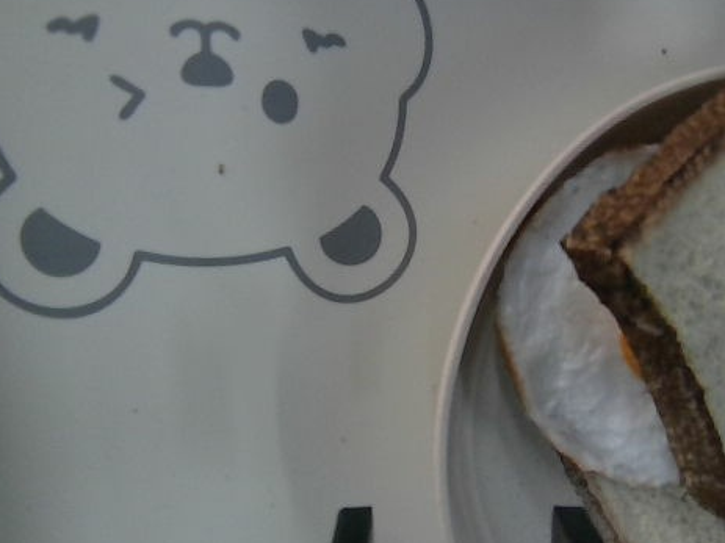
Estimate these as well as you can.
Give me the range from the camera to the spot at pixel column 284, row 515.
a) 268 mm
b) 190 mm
b)
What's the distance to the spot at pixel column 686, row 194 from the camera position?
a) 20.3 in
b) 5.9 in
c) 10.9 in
b)
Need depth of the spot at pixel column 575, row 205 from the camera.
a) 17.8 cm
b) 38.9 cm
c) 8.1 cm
a)
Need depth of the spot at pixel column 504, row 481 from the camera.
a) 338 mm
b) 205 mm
b)
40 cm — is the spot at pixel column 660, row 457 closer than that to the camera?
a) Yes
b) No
a)
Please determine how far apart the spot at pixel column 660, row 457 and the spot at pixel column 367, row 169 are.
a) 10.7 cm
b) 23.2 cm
a)
